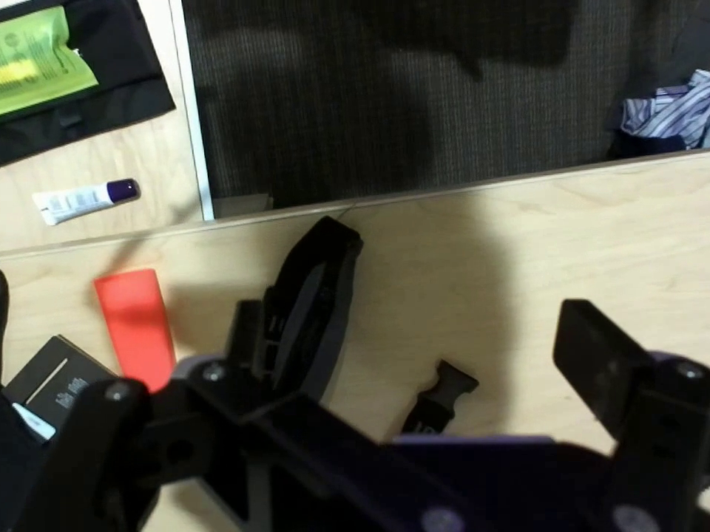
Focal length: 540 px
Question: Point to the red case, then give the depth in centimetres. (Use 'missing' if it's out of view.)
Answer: (138,324), 38.3 centimetres

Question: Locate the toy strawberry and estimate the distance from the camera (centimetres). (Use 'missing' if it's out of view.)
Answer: missing

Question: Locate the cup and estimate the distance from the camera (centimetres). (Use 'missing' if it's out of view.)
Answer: missing

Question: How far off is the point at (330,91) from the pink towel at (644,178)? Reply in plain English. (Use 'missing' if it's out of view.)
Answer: missing

